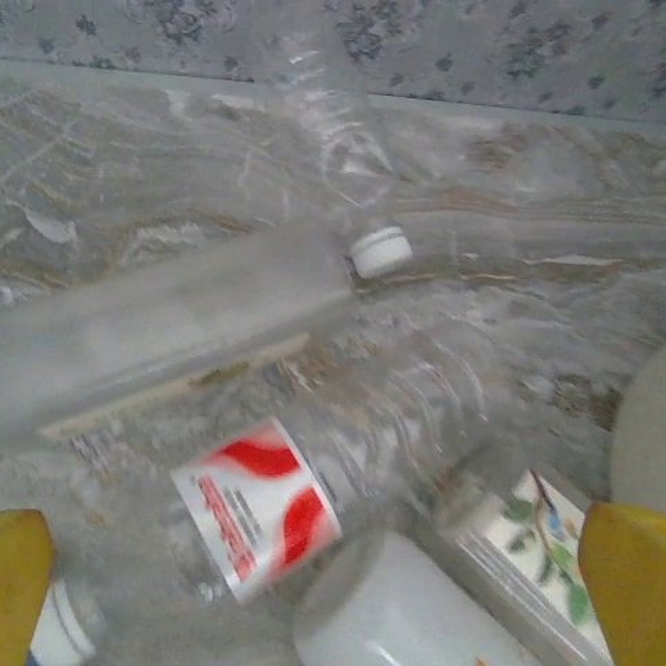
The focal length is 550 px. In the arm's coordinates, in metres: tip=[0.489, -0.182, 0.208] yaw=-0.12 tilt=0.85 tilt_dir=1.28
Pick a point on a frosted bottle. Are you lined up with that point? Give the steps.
Frosted bottle: at (146, 333)
Where the gripper would land, going straight down: (252, 546)
Gap right in the picture ≈ -0.048 m
Gap up in the picture ≈ 0.085 m
Picture right, in the arm's axes = (cos(yaw), sin(yaw)) = (cos(-0.12), sin(-0.12)) = (0.993, -0.120)
Picture up, in the arm's axes = (-sin(yaw), cos(yaw)) = (0.120, 0.993)
Move = gap right × picture right + gap up × picture up = -0.048 × (0.993, -0.120) + 0.085 × (0.120, 0.993) = (-0.037, 0.090) m
New position = tip + move = (0.489, -0.182) + (-0.037, 0.090) = (0.452, -0.092) m
Length of the move = √((-0.037)² + 0.090²) = 0.097 m
Lined up (within 0.02 m)? 0.097 ≥ 0.02, so no
